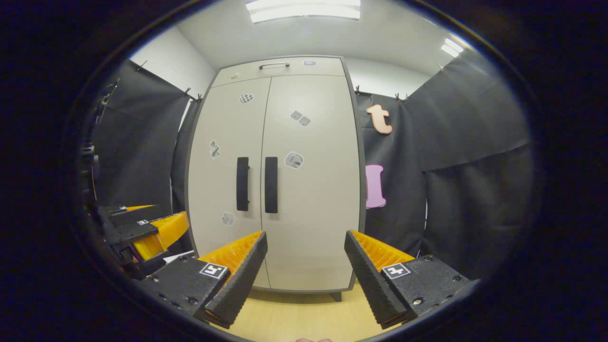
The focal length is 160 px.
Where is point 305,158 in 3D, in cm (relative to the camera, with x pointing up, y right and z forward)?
(4.5, 0.2, 37.8)

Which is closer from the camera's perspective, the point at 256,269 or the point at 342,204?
the point at 256,269

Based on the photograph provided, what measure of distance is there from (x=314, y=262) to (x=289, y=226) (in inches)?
5.56

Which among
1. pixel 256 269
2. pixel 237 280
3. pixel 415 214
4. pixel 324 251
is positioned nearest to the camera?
pixel 237 280

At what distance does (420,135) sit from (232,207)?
1272mm

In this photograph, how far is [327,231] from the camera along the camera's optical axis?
361 millimetres

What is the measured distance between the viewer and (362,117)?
96.3cm

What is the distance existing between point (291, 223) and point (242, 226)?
5.51 inches

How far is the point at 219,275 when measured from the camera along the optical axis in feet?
0.184

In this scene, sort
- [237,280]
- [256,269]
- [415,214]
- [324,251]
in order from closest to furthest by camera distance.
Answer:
[237,280], [256,269], [324,251], [415,214]

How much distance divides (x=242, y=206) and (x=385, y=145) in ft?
3.209

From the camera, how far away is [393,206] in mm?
897

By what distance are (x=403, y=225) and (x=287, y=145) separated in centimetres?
103.9

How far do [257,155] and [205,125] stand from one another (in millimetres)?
230

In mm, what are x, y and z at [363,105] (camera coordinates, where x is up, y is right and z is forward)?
(587, 435, 976)

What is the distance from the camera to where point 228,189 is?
0.374m

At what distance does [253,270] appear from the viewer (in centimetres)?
9.2

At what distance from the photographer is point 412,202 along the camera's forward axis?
2.912 feet

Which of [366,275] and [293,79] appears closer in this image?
[366,275]

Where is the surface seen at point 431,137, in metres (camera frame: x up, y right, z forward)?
(0.301, 0.899, 0.781)

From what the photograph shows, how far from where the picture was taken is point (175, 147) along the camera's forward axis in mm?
937

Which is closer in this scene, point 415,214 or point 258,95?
point 258,95

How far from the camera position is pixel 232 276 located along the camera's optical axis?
0.066 meters
